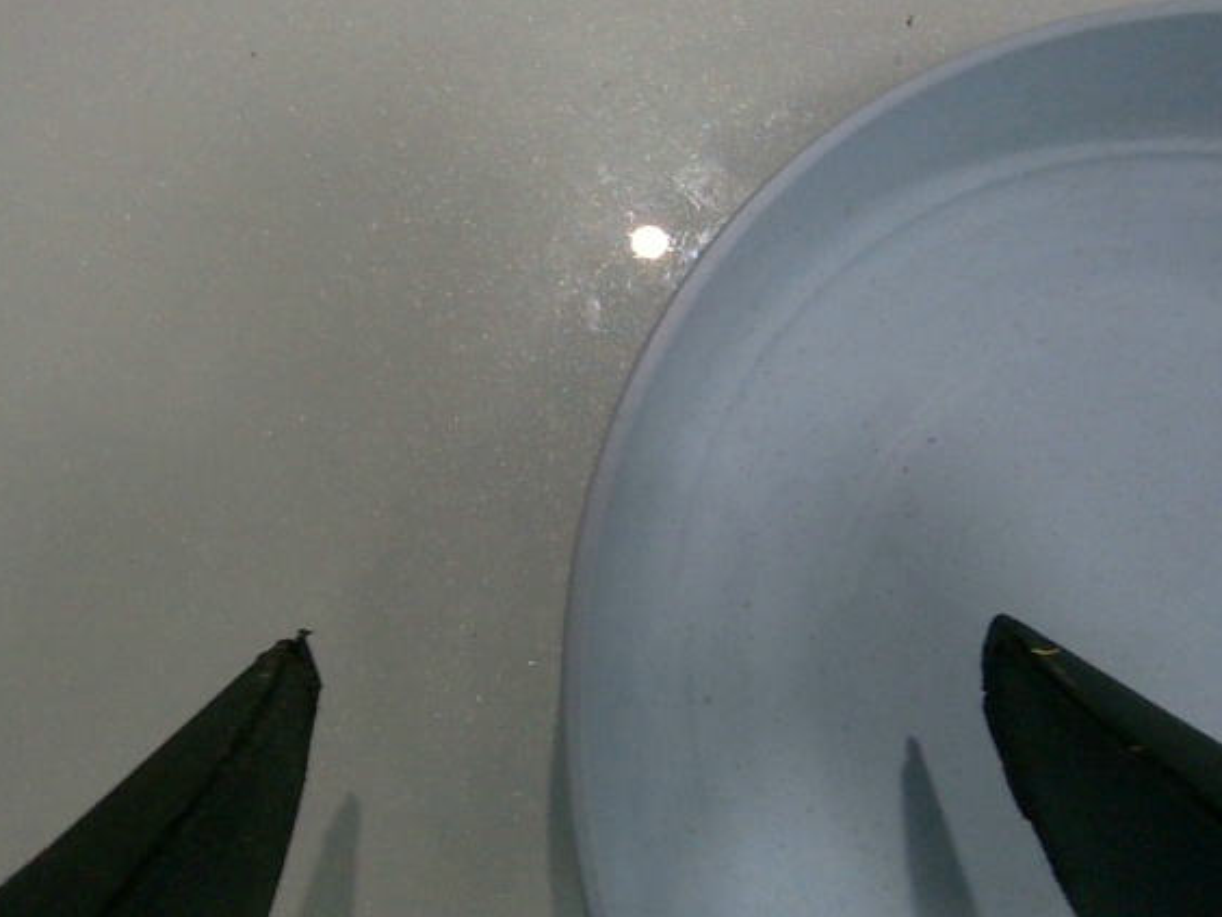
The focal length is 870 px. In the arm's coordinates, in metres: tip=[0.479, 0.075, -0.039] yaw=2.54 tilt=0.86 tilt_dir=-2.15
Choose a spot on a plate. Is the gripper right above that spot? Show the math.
Plate: at (893, 564)
Spot straight below the gripper: (610, 643)
Gap right in the picture ≈ 0.044 m
Gap up in the picture ≈ 0.013 m
Picture right, in the arm's axes = (cos(yaw), sin(yaw)) = (cos(2.54), sin(2.54)) = (-0.824, 0.566)
Picture up, in the arm's axes = (-sin(yaw), cos(yaw)) = (-0.566, -0.824)
Move = gap right × picture right + gap up × picture up = 0.044 × (-0.824, 0.566) + 0.013 × (-0.566, -0.824) = (-0.044, 0.014) m
Target = tip + move = (0.479, 0.075) + (-0.044, 0.014) = (0.435, 0.089) m
Length of the move = √((-0.044)² + 0.014²) = 0.046 m
Lined up (within 0.02 m)? 0.046 ≥ 0.02, so no
